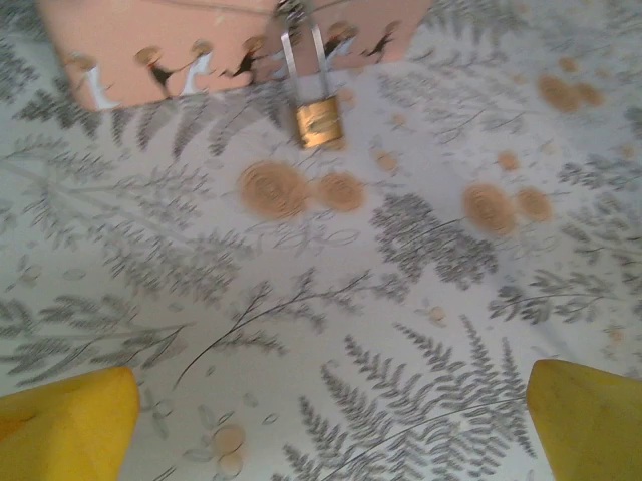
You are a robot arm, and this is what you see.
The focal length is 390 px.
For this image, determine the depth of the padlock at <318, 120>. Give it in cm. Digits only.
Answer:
23.3
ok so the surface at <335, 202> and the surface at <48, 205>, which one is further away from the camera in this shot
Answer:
surface at <335, 202>
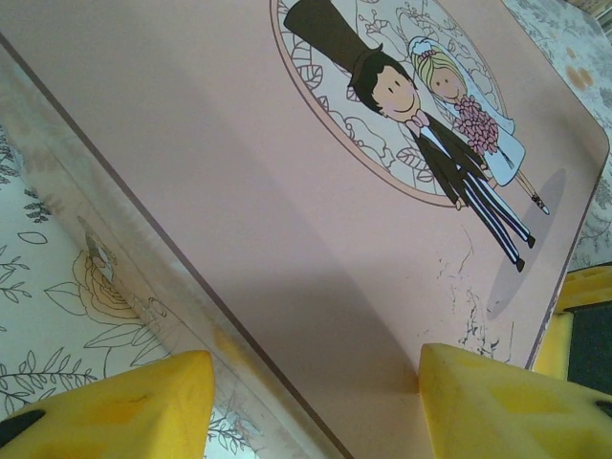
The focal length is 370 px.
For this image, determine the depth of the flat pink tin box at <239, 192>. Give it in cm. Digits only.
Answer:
9.0
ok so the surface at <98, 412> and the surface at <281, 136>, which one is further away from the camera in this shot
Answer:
surface at <281, 136>
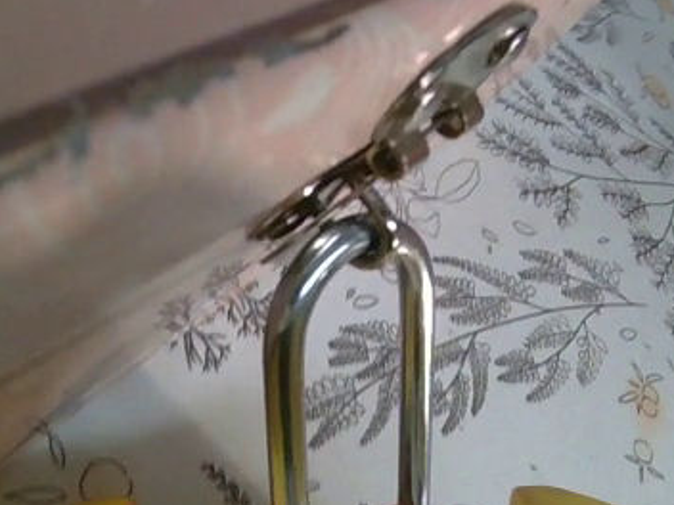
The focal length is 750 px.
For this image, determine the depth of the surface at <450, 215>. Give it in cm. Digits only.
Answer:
17.4
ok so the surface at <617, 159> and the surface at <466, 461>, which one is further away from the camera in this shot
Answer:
surface at <617, 159>
